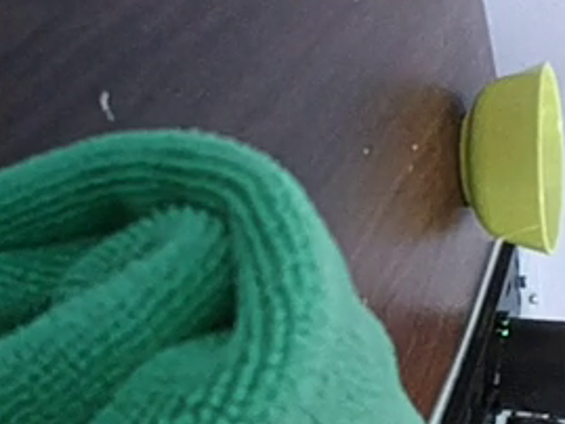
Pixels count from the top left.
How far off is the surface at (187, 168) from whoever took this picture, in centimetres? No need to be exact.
It's 8 centimetres away.
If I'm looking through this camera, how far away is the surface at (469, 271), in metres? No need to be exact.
Approximately 0.43 metres.
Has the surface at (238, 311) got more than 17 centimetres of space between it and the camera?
nope
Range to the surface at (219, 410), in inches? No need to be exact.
The camera is 3 inches from the surface at (219, 410).
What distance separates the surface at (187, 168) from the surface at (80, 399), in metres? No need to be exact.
approx 0.03 metres
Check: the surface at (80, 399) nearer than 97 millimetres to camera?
yep
